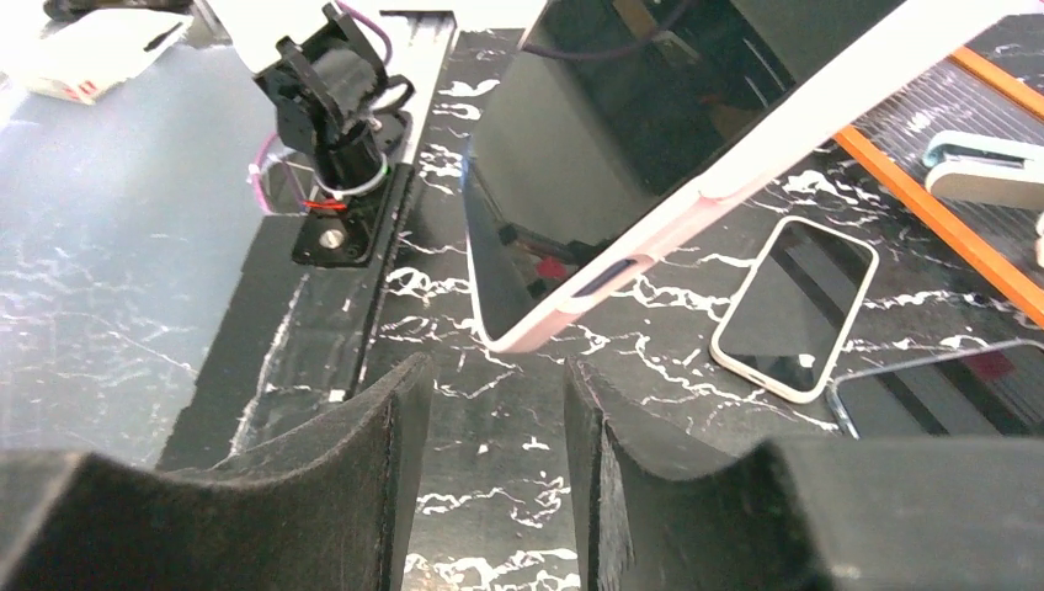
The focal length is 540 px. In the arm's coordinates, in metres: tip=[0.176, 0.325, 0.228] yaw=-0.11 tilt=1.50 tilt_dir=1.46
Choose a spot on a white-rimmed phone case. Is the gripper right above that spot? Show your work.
White-rimmed phone case: at (926, 30)
Where the gripper would land: (494, 364)
Error right in the image ≈ 0.056 m
Error up in the image ≈ -0.017 m (as if seen from straight overhead; perspective puts the point's pixel above the landing spot)
Image right, in the arm's axes = (cos(yaw), sin(yaw)) = (cos(-0.11), sin(-0.11)) = (0.994, -0.110)
Image up, in the arm's axes = (-sin(yaw), cos(yaw)) = (0.110, 0.994)
Move = error right × image right + error up × image up = 0.056 × (0.994, -0.110) + (-0.017) × (0.110, 0.994) = (0.054, -0.023) m
Goal = tip + move = (0.176, 0.325) + (0.054, -0.023) = (0.230, 0.302) m
Distance to move = √(0.054² + (-0.023)²) = 0.059 m
Lined up (within 0.02 m)? 0.059 ≥ 0.02, so no
